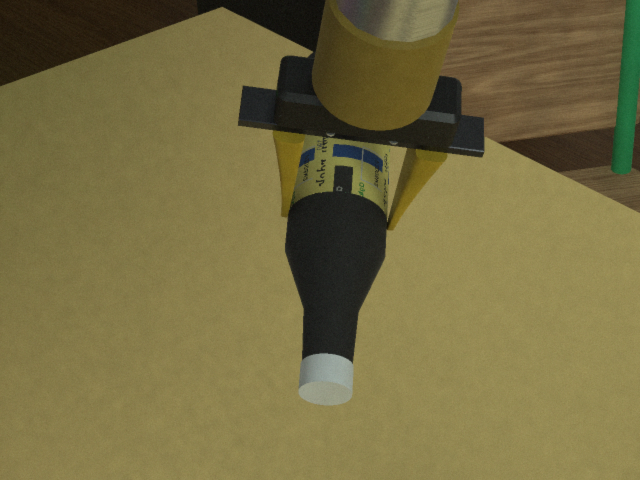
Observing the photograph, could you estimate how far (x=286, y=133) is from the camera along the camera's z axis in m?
0.681

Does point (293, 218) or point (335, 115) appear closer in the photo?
point (335, 115)

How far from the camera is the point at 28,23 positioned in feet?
11.464

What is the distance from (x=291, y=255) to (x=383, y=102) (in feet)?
0.499

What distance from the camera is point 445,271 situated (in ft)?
3.508

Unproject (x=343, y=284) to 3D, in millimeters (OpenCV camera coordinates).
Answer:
(13, 25, 725)

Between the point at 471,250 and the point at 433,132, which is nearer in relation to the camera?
the point at 433,132

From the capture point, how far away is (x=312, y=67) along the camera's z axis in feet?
2.175

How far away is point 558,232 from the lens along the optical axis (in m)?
1.108

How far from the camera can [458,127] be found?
690mm

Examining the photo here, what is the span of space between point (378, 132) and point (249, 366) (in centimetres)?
35.6

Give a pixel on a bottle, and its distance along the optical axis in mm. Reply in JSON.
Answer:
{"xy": [335, 254], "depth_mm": 728}

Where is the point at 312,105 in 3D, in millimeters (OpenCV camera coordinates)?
(-4, -69, 654)

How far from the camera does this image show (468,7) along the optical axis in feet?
5.347

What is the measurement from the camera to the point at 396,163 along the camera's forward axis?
1.221m

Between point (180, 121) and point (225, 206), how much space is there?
0.586 ft

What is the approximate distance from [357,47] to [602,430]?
1.370 ft

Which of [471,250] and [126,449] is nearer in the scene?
[126,449]
